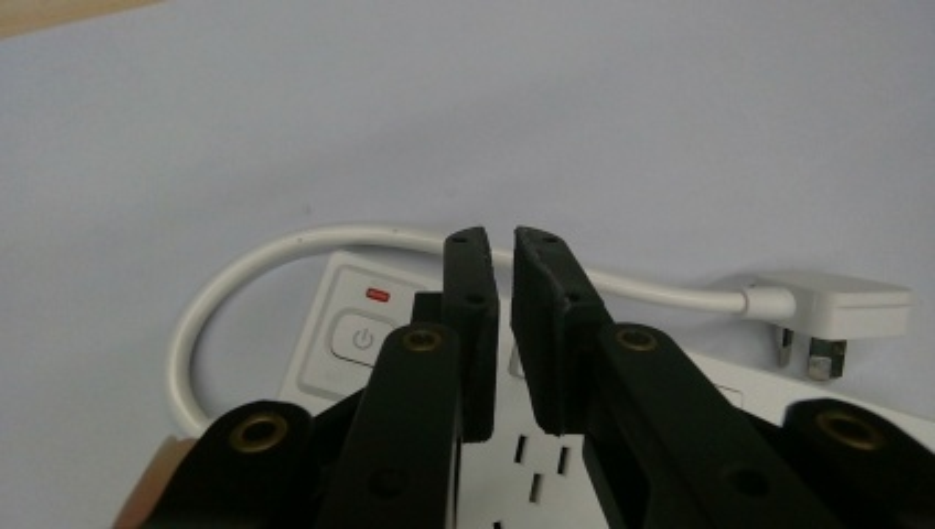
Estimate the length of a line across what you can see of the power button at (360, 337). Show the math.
Actual size ≈ 1.3 cm
Opposite edges: (354, 359), (366, 317)
Size in the image = √((366 - 354)² + (359 - 317)²) = 44 px
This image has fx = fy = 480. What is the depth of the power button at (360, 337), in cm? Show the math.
Depth = focal length · actual size / size in the image = 480 · 1.3 / 44 = 14.2 cm
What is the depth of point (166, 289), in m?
0.163
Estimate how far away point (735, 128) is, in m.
0.202
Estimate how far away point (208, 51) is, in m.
0.193
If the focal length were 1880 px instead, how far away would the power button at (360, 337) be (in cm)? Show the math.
Depth = focal length · actual size / size in the image = 1880 · 1.3 / 44 = 55.5 cm
